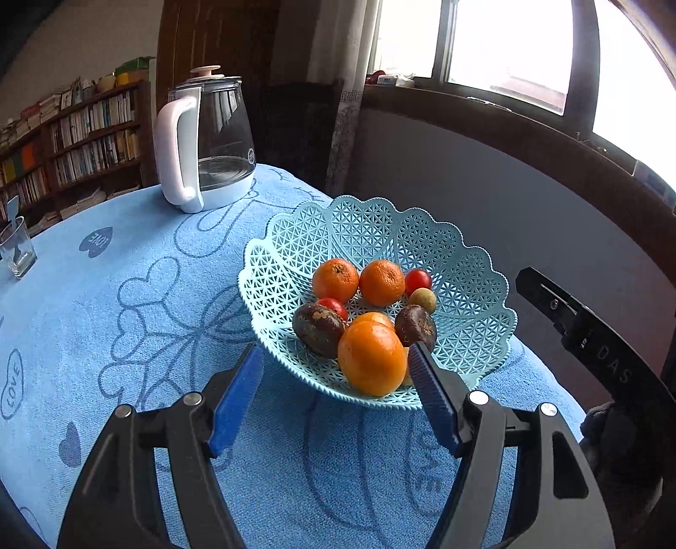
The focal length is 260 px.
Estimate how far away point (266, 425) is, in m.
0.14
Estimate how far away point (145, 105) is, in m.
1.02
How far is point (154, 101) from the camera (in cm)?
108.6
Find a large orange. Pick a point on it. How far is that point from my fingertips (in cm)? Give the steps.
Where the fingertips would meet: at (334, 346), depth ≈ 13.1 cm
Large orange: at (372, 357), depth ≈ 13.2 cm
Forward = object depth - fingertip depth = 13.2 - 13.1 = 0.1 cm
Right of the fingertips ≈ 2.0 cm
Down from the fingertips ≈ 0.7 cm
Straight-line distance = sqrt(forward^2 + right^2 + down^2) = sqrt(0.1^2 + 2.0^2 + 0.7^2) = 2.1 cm
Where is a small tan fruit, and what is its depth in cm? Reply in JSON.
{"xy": [423, 299], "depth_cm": 20.9}
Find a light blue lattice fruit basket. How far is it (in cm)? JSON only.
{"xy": [478, 279], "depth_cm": 21.4}
